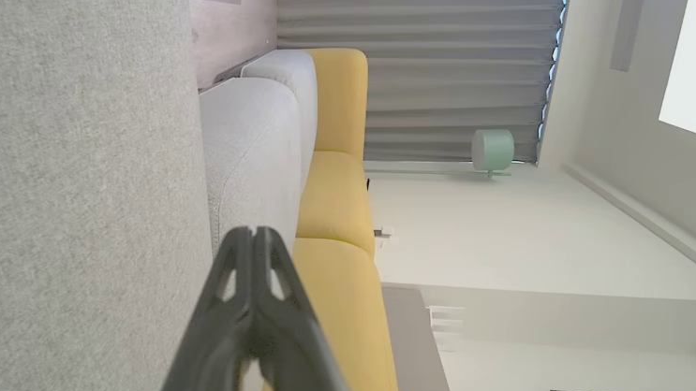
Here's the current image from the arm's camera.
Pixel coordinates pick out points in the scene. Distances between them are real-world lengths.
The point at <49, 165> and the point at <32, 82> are 0.031 m apart.
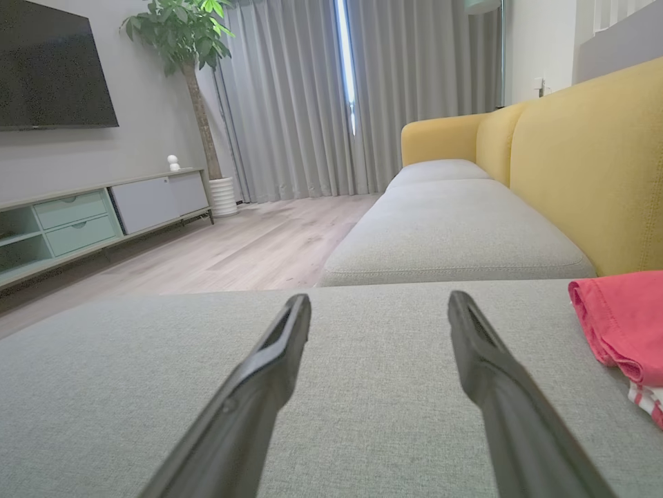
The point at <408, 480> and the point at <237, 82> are 4.226 m apart.
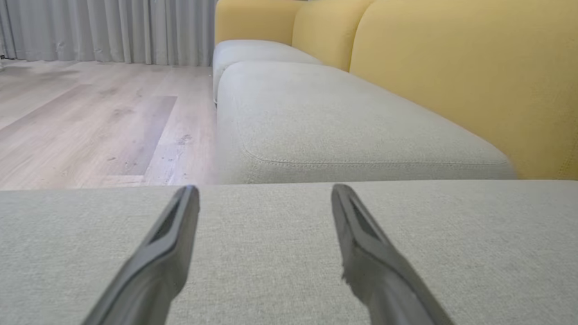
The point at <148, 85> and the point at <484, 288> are 2.535 m apart.
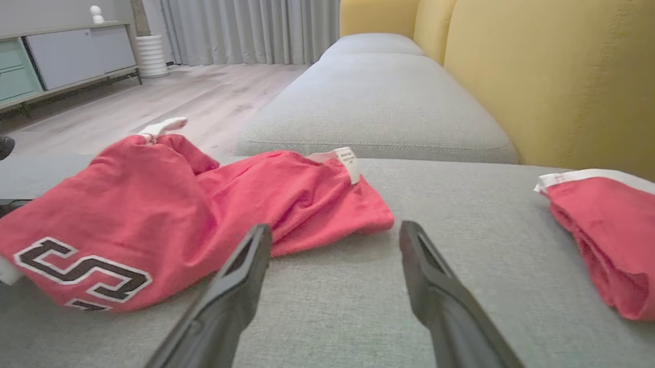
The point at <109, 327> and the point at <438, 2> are 1.834 m apart.
